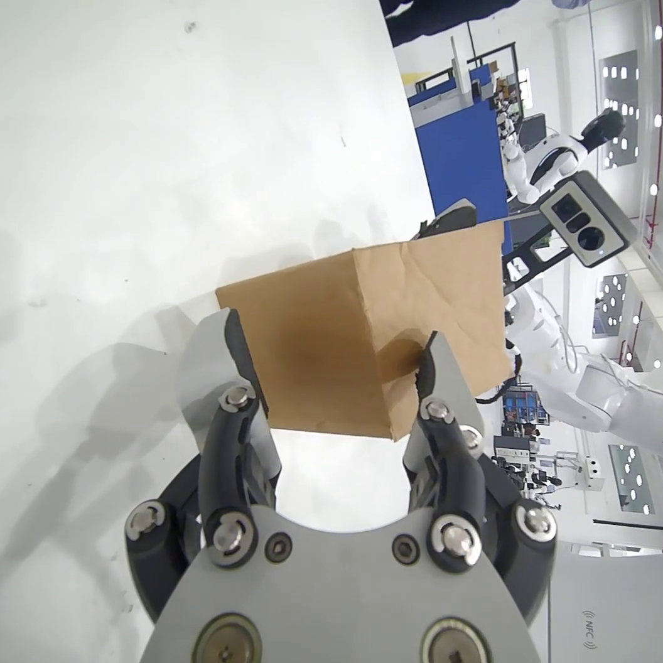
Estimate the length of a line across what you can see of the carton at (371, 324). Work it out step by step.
True size: about 7.4 cm
Edges: (357, 249), (394, 440)
Size in the image = sqrt((394 - 357)^2 + (440 - 249)^2) = 195 px
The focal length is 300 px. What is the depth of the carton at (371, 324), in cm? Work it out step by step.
Distance from the camera = focal length * true size / size in the image = 300 * 7.4 / 195 = 11.4 cm
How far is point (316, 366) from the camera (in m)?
0.122
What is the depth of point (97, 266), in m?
0.108
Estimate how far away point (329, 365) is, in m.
0.119
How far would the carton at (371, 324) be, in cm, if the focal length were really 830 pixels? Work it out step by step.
Distance from the camera = focal length * true size / size in the image = 830 * 7.4 / 195 = 31.5 cm
